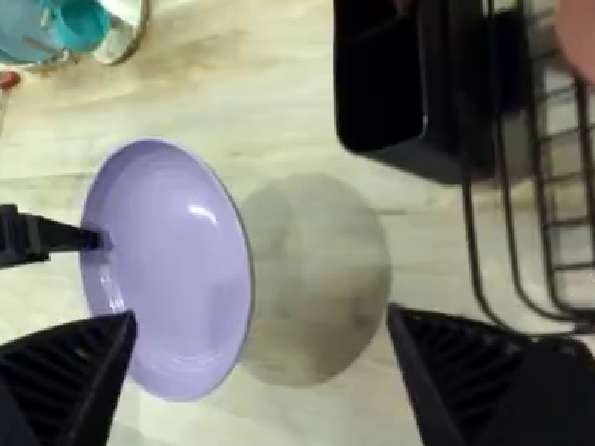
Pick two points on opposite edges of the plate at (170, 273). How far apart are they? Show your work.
Real span ≈ 16.9 cm
Edge pixels: (166, 141), (166, 397)
Span in the image = 397 - 141 = 256 px
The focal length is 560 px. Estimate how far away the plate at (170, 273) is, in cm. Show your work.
Depth = focal length × real span / span in the image = 560 × 16.9 / 256 = 37.0 cm
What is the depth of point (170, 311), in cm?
39.2
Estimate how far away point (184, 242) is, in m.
0.379
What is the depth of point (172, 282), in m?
0.391
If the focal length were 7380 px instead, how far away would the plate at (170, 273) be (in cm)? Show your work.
Depth = focal length × real span / span in the image = 7380 × 16.9 / 256 = 487.2 cm
